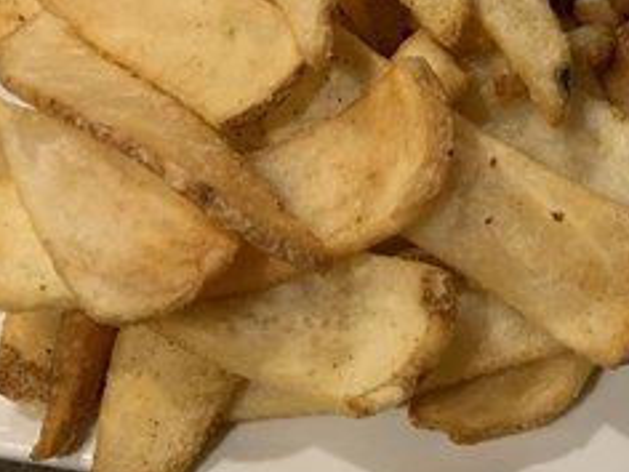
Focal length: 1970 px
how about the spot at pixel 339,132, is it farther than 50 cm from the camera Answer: no
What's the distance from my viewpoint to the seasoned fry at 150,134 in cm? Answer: 32 cm
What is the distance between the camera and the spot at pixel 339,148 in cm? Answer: 33 cm
